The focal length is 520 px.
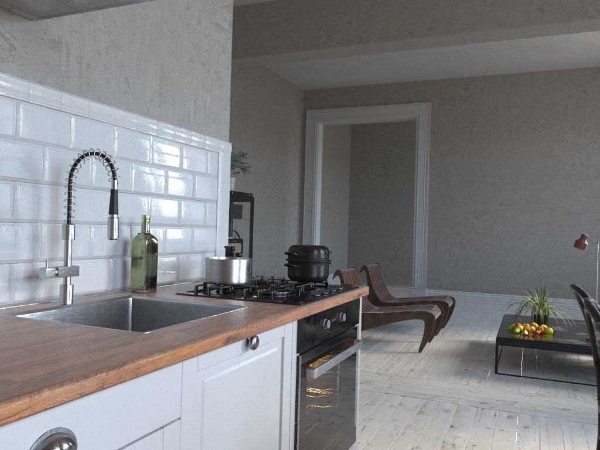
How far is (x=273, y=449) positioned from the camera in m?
1.54

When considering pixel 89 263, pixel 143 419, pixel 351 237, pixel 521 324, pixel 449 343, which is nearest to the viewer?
pixel 143 419

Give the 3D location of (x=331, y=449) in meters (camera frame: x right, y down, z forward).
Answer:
(0.03, 0.84, 1.95)

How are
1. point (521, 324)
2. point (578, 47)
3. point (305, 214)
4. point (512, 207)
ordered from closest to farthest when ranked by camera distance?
point (521, 324), point (578, 47), point (512, 207), point (305, 214)

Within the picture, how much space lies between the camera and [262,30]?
506cm

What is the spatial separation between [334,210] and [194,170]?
739 cm

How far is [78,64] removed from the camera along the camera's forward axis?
5.76ft

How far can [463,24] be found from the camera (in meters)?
4.35

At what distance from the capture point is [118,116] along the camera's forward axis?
187 cm

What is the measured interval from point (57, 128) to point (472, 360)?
3.88 m

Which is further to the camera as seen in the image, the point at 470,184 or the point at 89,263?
the point at 470,184

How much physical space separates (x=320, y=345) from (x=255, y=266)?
5194mm

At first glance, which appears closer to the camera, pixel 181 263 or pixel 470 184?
pixel 181 263

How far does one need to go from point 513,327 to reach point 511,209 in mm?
3016

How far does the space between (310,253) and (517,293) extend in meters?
5.67

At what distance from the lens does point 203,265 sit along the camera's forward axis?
2.39 metres

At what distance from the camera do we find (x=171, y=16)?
86.7 inches

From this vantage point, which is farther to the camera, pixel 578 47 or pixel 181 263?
pixel 578 47

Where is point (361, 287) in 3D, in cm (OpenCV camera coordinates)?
(17, 27, 223)

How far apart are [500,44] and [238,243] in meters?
3.77

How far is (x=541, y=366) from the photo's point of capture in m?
4.38

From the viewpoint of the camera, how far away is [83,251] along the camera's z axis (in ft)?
5.71

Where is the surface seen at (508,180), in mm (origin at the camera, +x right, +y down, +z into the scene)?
(2530, -602, 7063)
